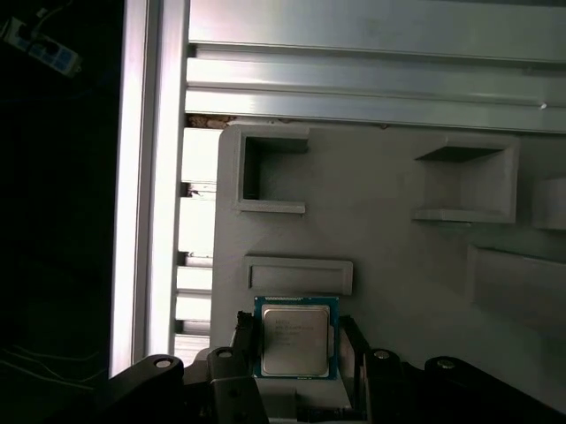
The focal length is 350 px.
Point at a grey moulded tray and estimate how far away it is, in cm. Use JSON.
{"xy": [270, 276], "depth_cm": 18.6}
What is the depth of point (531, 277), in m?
0.146
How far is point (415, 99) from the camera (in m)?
0.199
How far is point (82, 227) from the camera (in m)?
1.046
